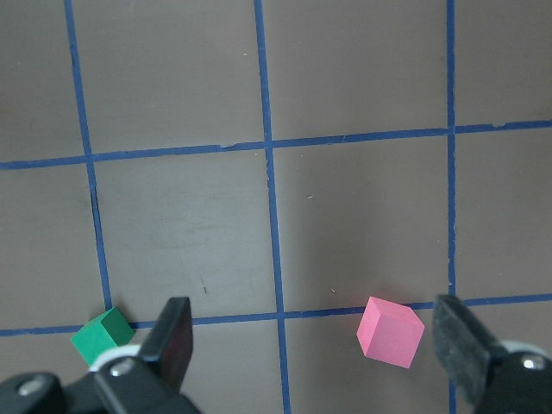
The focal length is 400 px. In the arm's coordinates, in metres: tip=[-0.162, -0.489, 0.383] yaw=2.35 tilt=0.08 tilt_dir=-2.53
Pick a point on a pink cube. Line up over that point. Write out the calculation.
Pink cube: at (390, 331)
Going straight down, the gripper lands at: (294, 198)
Offset right in the image ≈ 0.116 m
Offset up in the image ≈ -0.159 m
Image right, in the arm's axes = (cos(yaw), sin(yaw)) = (cos(2.35), sin(2.35)) = (-0.703, 0.711)
Image up, in the arm's axes = (-sin(yaw), cos(yaw)) = (-0.711, -0.703)
Move = offset right × image right + offset up × image up = 0.116 × (-0.703, 0.711) + (-0.159) × (-0.711, -0.703) = (0.032, 0.194) m
Goal = tip + move = (-0.162, -0.489) + (0.032, 0.194) = (-0.130, -0.295) m
Length of the move = √(0.032² + 0.194²) = 0.197 m
Lined up before moving (within 0.02 m)? 0.197 ≥ 0.02, so no
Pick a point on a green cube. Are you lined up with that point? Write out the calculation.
Green cube: at (108, 331)
Going straight down, the gripper lands at: (294, 198)
Offset right in the image ≈ -0.242 m
Offset up in the image ≈ -0.165 m
Image right, in the arm's axes = (cos(yaw), sin(yaw)) = (cos(2.35), sin(2.35)) = (-0.703, 0.711)
Image up, in the arm's axes = (-sin(yaw), cos(yaw)) = (-0.711, -0.703)
Move = offset right × image right + offset up × image up = -0.242 × (-0.703, 0.711) + (-0.165) × (-0.711, -0.703) = (0.287, -0.056) m
Goal = tip + move = (-0.162, -0.489) + (0.287, -0.056) = (0.125, -0.545) m
Length of the move = √(0.287² + (-0.056)²) = 0.292 m
Lined up (within 0.02 m)? 0.292 ≥ 0.02, so no
